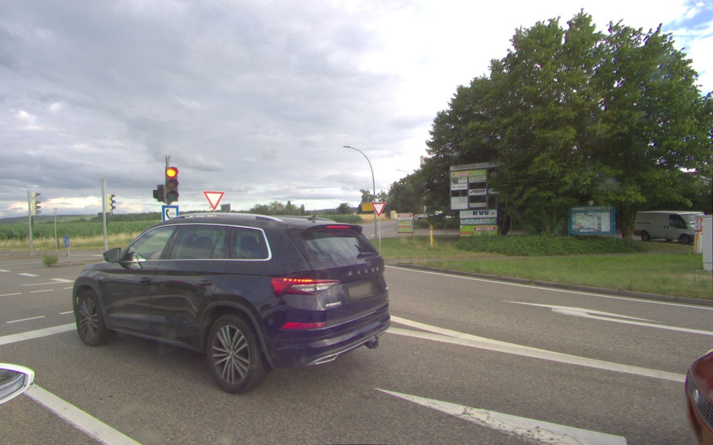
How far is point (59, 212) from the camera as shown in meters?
28.8

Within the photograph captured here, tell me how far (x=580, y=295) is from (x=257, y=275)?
313 inches

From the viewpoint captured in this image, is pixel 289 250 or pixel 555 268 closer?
pixel 289 250

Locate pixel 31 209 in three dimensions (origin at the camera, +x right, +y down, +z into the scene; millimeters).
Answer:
(-19153, -1107, 21413)

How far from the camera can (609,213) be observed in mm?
19236

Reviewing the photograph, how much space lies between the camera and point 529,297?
818cm

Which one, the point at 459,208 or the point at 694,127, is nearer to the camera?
the point at 694,127

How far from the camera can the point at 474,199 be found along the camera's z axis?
2725 centimetres

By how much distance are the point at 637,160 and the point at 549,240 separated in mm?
8844

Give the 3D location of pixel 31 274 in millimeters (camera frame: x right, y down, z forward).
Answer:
(-11623, 1549, 13013)

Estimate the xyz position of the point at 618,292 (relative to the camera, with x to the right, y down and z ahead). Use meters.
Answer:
(5.96, 1.38, 8.32)

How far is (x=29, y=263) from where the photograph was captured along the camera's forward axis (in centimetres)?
1704

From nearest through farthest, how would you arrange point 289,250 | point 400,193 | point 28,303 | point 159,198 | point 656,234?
point 289,250, point 28,303, point 159,198, point 656,234, point 400,193

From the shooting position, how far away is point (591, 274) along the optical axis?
1066 centimetres

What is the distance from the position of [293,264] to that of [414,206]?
54119mm

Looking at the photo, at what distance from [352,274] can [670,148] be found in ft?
67.4

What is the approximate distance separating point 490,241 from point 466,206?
5.68 meters

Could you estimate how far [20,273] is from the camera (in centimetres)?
1343

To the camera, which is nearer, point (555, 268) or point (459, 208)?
point (555, 268)

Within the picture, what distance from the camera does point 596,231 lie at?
64.0 feet

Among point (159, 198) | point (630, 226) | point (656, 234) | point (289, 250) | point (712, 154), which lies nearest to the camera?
point (289, 250)

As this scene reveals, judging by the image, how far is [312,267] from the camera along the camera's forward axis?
3170 mm

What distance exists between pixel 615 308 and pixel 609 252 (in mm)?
14062
